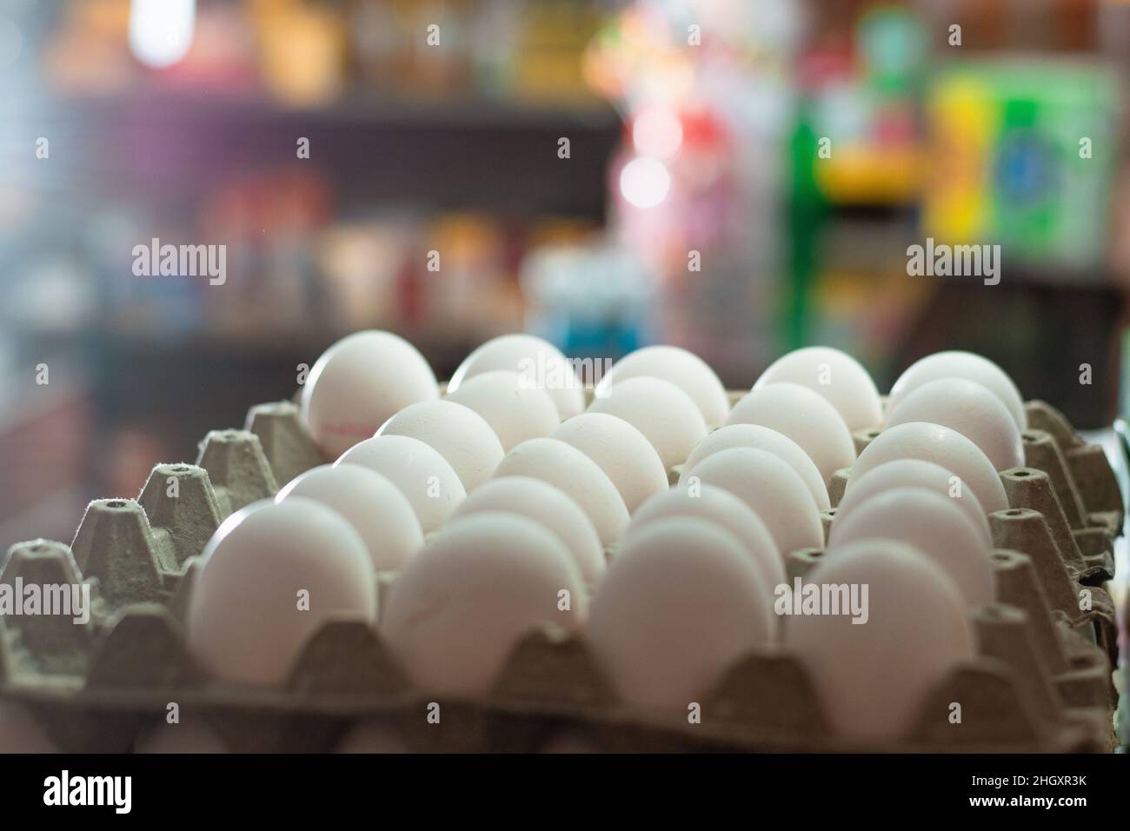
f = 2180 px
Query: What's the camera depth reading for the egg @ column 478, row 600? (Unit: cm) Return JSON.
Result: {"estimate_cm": 48.7}
